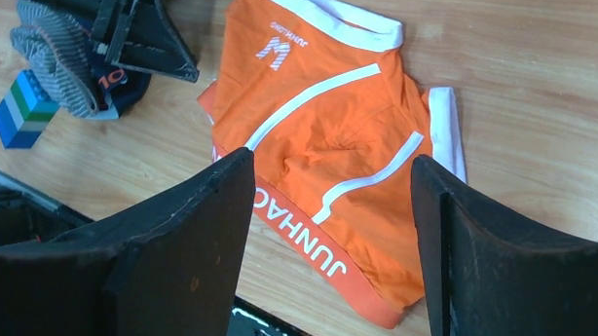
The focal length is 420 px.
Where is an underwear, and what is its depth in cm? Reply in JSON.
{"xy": [314, 100], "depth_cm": 38.6}
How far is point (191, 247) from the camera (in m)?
0.089
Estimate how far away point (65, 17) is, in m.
0.532
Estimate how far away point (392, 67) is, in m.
0.361
